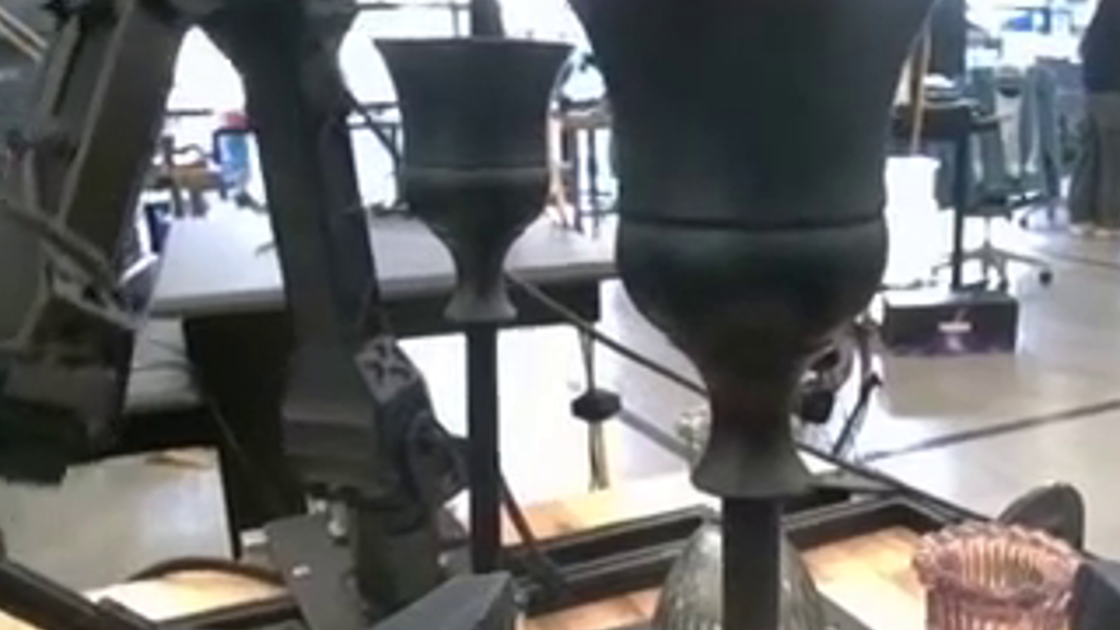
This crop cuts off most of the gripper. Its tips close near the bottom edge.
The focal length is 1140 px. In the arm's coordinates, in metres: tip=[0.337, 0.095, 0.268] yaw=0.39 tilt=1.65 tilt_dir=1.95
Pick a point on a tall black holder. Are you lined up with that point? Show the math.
Tall black holder: pixel (750, 166)
Going straight down, the gripper lands at: (800, 615)
Error right in the picture ≈ -0.004 m
Error up in the picture ≈ -0.008 m, ignoring height (the point only appears above the landing spot because of the viewpoint)
Picture right, in the arm's axes = (cos(yaw), sin(yaw)) = (cos(0.39), sin(0.39)) = (0.925, 0.380)
Picture up, in the arm's axes = (-sin(yaw), cos(yaw)) = (-0.380, 0.925)
Move = error right * picture right + error up * picture up = -0.004 * (0.925, 0.380) + (-0.008) * (-0.380, 0.925) = (-0.001, -0.009) m
Target = tip + move = (0.337, 0.095) + (-0.001, -0.009) = (0.336, 0.086) m
Distance to move = sqrt((-0.001)^2 + (-0.009)^2) = 0.009 m
Lined up (within 0.02 m)? 0.009 < 0.02, so yes
